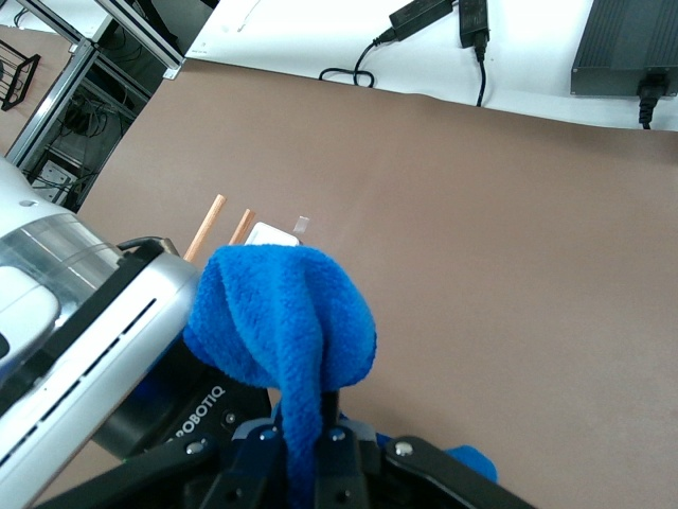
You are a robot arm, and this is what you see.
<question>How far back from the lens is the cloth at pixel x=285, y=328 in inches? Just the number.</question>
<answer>4.7</answer>
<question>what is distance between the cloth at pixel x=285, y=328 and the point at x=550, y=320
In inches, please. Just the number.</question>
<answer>18.0</answer>
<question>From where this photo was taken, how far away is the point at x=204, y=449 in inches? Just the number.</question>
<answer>4.3</answer>
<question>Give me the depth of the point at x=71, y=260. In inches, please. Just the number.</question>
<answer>7.3</answer>
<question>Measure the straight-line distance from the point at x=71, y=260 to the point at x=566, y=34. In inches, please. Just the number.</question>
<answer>27.9</answer>
